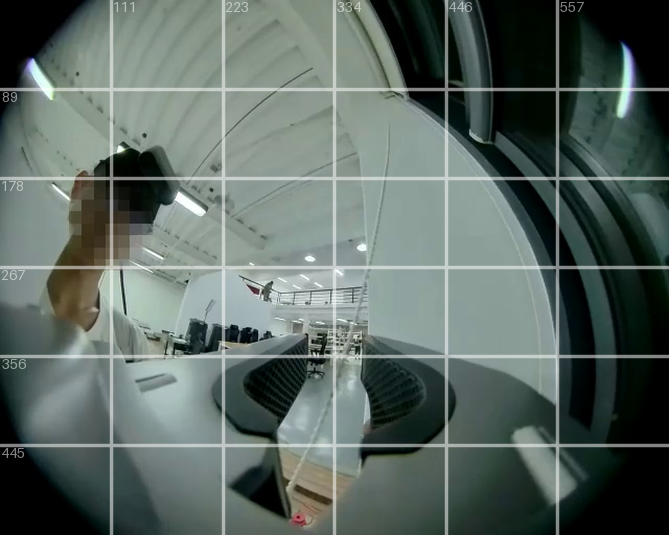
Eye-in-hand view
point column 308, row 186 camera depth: 1.45 m
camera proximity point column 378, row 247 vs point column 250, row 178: point column 378, row 247
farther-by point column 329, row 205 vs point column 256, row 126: 0.75 m
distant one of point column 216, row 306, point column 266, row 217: point column 216, row 306
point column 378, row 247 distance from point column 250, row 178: 1.65 m
